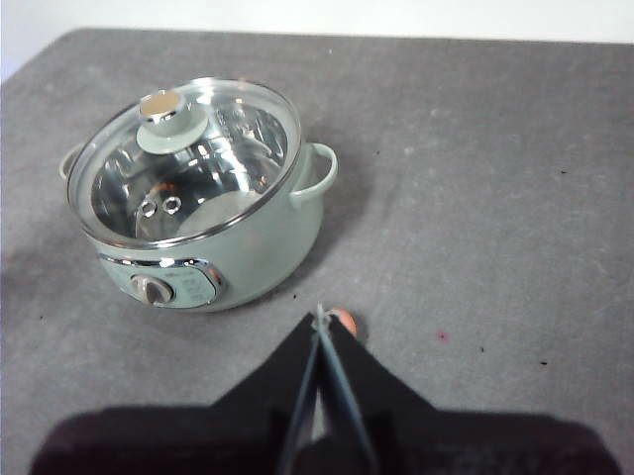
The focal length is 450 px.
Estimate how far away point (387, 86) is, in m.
0.678
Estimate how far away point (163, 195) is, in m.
0.517
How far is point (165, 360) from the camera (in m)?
0.463
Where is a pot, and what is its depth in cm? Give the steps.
Location: (248, 248)
Edge pixels: (102, 264), (301, 129)
Size in the image = √((301 - 102)² + (264 - 129)²) = 240 px
Real size ≈ 22.6 cm
Distance = focal length · real size / size in the image = 450 · 22.6 / 240 = 42.4 cm
